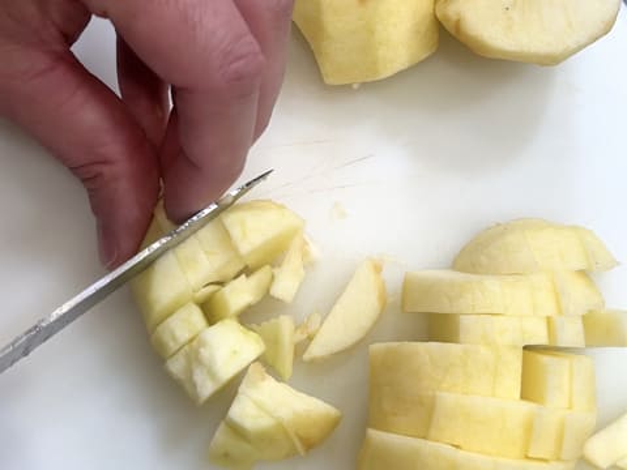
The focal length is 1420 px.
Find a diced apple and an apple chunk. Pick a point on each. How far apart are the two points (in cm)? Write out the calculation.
Diced apple: pixel (533, 250), depth ≈ 45.5 cm
Apple chunk: pixel (350, 312), depth ≈ 46.0 cm
Offset across the image ≈ 6.2 cm
Depth offset = 46.0 - 45.5 = 0.5 cm
Distance = sqrt(offset across the image^2 + depth offset^2) = sqrt(6.2^2 + 0.5^2) = 6.2 cm
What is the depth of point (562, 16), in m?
0.48
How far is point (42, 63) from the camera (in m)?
0.45
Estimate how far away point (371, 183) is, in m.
0.49
